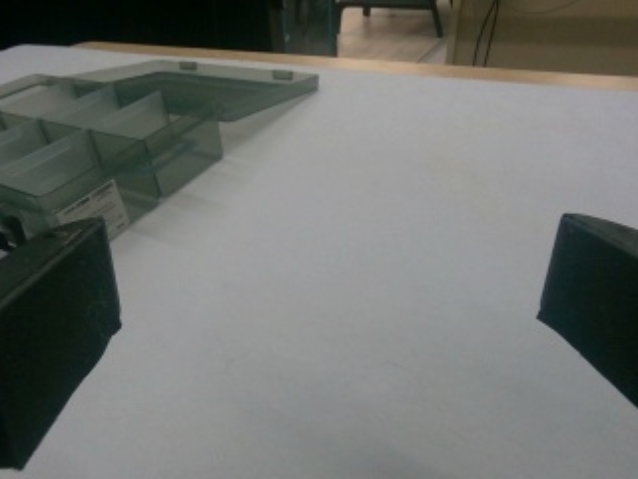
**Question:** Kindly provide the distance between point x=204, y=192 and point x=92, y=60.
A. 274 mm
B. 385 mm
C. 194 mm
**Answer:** B

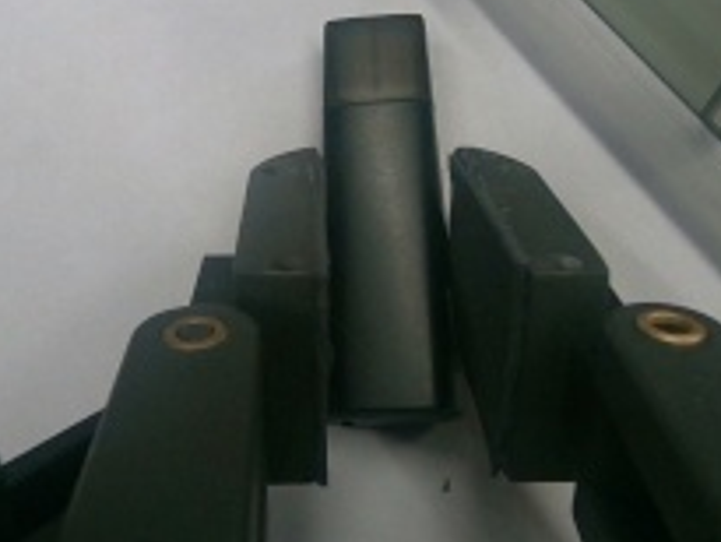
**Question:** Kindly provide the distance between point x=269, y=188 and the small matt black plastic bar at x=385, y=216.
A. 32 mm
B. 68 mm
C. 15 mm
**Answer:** C

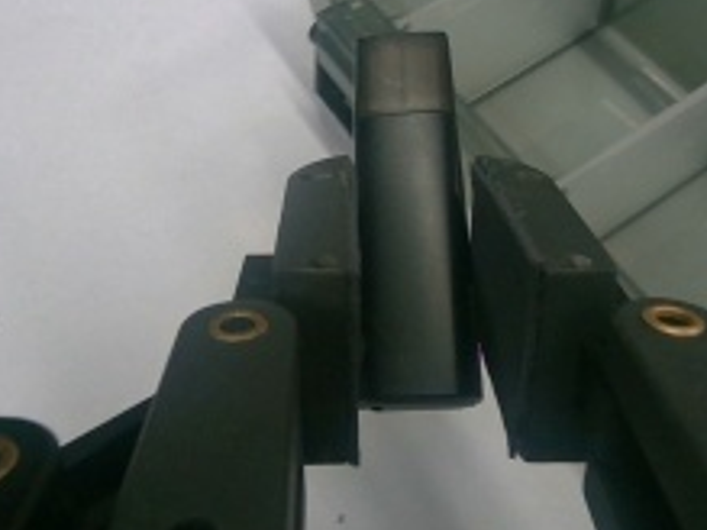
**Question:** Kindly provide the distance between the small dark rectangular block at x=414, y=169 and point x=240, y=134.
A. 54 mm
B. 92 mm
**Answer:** B

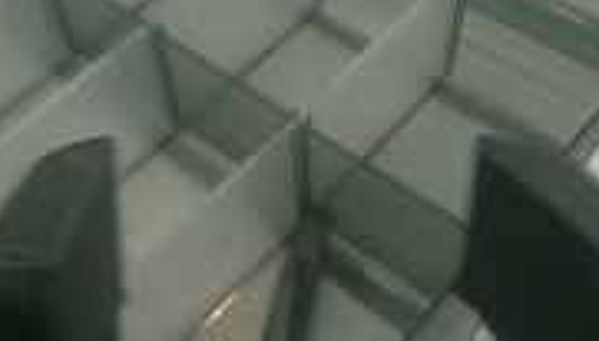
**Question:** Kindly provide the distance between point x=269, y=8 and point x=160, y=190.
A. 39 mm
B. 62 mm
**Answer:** B

